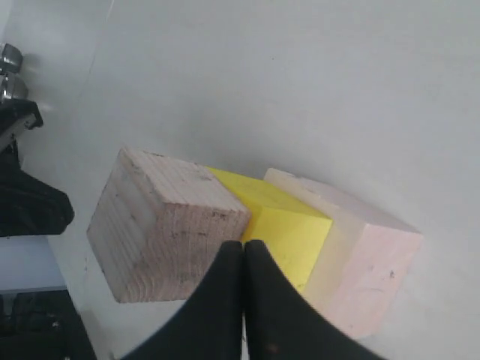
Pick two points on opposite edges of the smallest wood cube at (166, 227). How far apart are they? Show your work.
Physical span ≈ 7.5 cm
Opposite edges: (135, 302), (194, 164)
Span in the image = √((194 - 135)² + (302 - 164)²) = 150 px
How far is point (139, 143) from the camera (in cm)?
56.7
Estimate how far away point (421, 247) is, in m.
0.251
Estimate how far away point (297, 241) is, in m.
0.196
